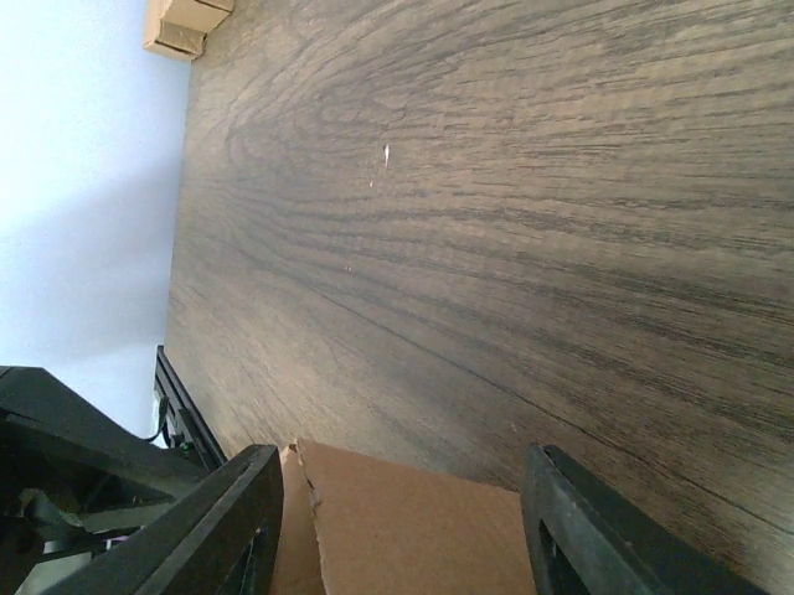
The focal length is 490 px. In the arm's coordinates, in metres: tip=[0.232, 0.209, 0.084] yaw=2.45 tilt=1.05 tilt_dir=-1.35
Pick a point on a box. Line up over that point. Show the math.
Box: pixel (370, 526)
Where the gripper would land: (615, 437)
Offset right in the image: about -0.008 m
Offset up in the image: about -0.012 m
Image right, in the arm's axes = (cos(yaw), sin(yaw)) = (cos(2.45), sin(2.45)) = (-0.770, 0.638)
Image up, in the arm's axes = (-sin(yaw), cos(yaw)) = (-0.638, -0.770)
Move = offset right * image right + offset up * image up = -0.008 * (-0.770, 0.638) + (-0.012) * (-0.638, -0.770) = (0.014, 0.004) m
Target = tip + move = (0.232, 0.209) + (0.014, 0.004) = (0.246, 0.213) m
Distance to move = sqrt(0.014^2 + 0.004^2) = 0.015 m
Lined up before the move (within 0.02 m)? 0.015 < 0.02, so yes
